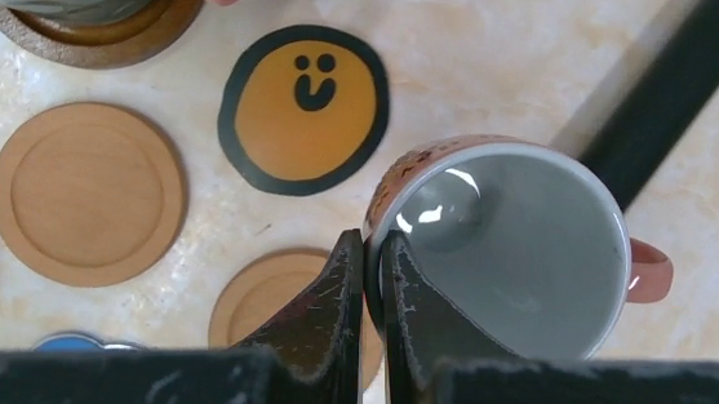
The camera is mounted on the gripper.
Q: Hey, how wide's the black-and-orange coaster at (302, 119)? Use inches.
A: 3.3 in.
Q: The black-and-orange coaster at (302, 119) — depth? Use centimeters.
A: 28.5 cm.
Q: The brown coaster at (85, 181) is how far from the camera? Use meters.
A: 0.269 m.
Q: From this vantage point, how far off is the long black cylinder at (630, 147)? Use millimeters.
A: 275 mm.
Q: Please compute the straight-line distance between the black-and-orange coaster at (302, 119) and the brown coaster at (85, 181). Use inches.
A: 4.3 in.
